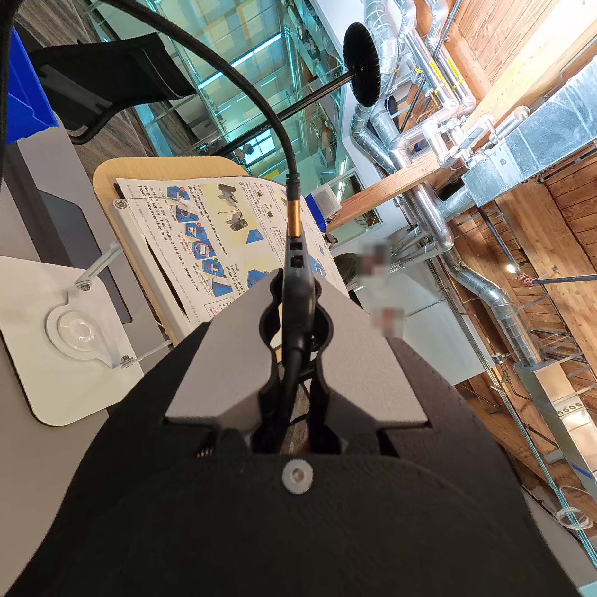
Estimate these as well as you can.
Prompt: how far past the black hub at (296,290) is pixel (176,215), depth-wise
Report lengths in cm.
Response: 26.2

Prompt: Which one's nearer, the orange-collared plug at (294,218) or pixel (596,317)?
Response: orange-collared plug at (294,218)

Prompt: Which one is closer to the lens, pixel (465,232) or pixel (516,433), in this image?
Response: pixel (465,232)

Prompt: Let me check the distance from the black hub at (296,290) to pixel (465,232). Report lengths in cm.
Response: 418.7

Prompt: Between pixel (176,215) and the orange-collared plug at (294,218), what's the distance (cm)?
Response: 29.1

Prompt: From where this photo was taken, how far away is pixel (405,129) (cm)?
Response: 358.5

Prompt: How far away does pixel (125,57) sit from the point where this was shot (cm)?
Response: 86.2

